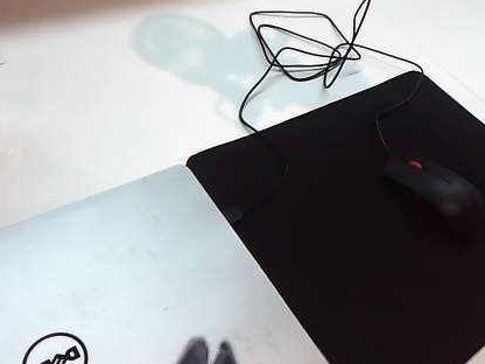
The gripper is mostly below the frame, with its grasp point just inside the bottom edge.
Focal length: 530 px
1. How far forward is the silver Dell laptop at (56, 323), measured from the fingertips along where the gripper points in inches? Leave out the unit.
7.7
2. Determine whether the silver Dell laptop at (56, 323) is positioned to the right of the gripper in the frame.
No.
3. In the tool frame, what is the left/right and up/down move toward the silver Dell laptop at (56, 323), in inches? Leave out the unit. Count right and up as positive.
[-5.3, -8.0]
